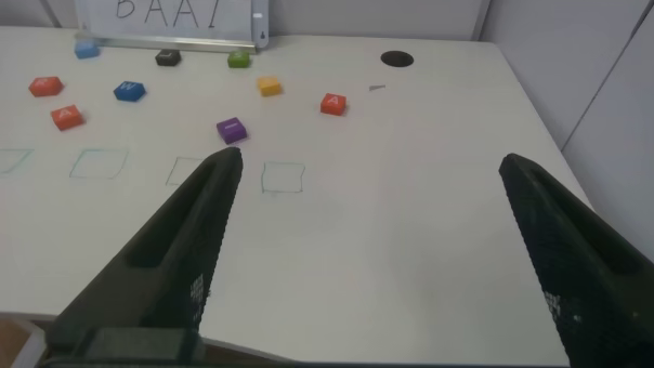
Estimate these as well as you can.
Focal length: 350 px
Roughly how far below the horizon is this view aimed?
48°.
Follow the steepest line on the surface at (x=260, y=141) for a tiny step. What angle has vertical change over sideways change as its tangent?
0°.
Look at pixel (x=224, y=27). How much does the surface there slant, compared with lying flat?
62°.
